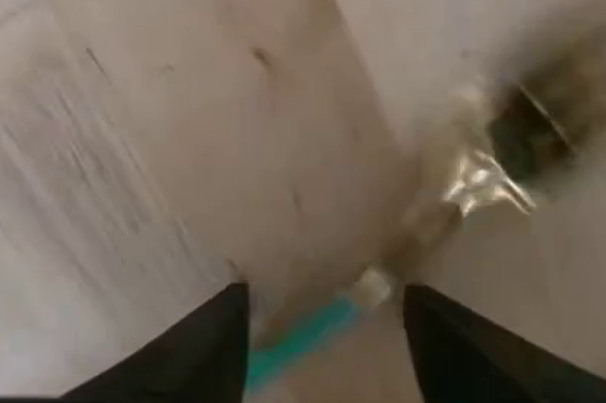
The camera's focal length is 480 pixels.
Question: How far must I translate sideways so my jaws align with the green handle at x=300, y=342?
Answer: Left by 0.7 cm

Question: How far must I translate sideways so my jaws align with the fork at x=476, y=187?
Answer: Right by 2.9 cm

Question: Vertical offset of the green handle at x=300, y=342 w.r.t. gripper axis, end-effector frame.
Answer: Down by 1.2 cm

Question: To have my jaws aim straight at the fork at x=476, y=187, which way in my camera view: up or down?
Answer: Up

